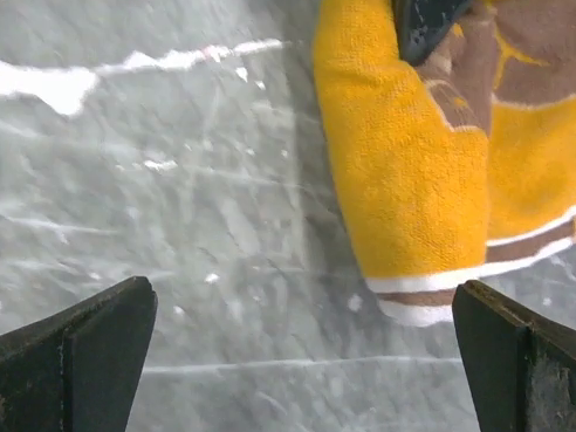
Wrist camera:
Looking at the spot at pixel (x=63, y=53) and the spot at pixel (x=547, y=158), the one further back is the spot at pixel (x=547, y=158).
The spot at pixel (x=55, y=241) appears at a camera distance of 0.181 metres.
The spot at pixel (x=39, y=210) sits 0.179 metres from the camera.
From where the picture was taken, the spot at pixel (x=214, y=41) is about 0.197 metres away.
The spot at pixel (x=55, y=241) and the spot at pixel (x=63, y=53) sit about 0.064 metres from each other.
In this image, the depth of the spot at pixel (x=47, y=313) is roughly 0.182 metres.
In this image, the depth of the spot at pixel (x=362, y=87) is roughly 0.187 metres.
